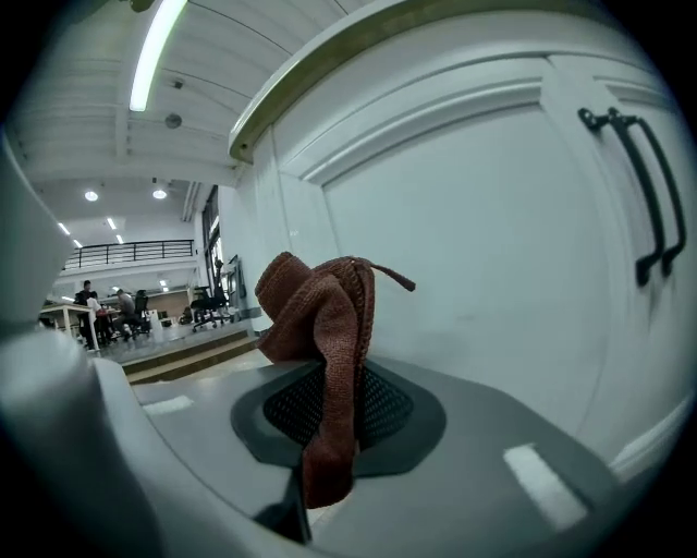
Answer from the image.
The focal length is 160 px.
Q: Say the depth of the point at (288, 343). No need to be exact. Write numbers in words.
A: Ninety millimetres
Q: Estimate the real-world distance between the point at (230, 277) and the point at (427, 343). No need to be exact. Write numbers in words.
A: Three thousand four hundred twelve millimetres
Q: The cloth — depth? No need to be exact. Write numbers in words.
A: Eighty-four millimetres
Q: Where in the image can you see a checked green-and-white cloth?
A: Not in the image
